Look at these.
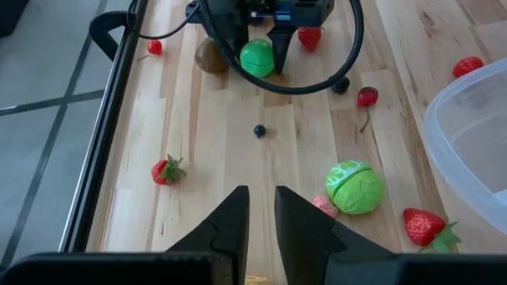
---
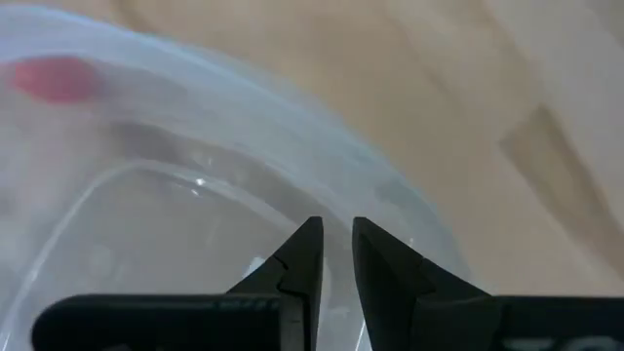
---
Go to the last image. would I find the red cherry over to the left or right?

left

